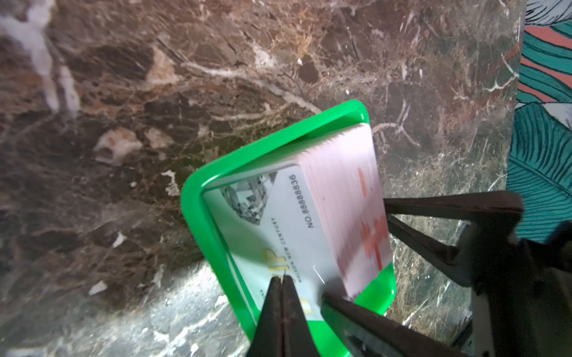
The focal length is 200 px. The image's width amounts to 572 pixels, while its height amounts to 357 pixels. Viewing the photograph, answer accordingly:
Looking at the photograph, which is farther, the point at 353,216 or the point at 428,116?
the point at 428,116

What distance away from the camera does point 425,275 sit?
25.6cm

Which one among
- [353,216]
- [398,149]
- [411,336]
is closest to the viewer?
[411,336]

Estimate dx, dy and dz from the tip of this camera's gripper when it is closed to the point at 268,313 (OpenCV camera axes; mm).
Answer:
(-3, -4, -23)

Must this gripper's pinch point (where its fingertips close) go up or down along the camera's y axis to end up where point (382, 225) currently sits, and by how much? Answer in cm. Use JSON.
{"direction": "up", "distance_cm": 2.2}

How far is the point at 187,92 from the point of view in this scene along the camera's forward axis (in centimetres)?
9.7

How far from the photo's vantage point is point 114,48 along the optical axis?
8.2cm

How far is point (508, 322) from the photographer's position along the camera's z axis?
0.105 metres

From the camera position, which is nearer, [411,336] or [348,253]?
[411,336]

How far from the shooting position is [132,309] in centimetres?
9.4

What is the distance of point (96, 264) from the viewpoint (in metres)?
0.086

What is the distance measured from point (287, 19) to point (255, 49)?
29 mm

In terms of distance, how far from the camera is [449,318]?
313 mm

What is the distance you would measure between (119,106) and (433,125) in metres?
0.280

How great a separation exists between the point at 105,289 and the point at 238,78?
112 millimetres

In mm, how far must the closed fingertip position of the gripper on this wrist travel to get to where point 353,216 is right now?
49

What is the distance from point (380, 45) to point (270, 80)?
0.112 m

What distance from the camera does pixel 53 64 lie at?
0.073m

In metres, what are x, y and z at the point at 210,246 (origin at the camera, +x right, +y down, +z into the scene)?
(-0.024, 0.024, 0.069)

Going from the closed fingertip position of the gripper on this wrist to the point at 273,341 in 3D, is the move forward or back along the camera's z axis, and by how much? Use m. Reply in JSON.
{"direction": "back", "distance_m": 0.034}

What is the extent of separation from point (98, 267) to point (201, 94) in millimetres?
86

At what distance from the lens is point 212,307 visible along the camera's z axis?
114 mm

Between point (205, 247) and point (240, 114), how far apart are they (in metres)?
0.069

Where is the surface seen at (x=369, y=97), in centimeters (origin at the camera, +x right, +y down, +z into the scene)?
(7.4, -5.8, 16.5)

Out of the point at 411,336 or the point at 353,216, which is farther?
the point at 353,216

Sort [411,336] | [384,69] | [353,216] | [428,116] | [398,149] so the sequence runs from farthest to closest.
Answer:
[428,116], [398,149], [384,69], [353,216], [411,336]

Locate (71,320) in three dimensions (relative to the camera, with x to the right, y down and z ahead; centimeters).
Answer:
(-8.7, 5.8, 8.4)
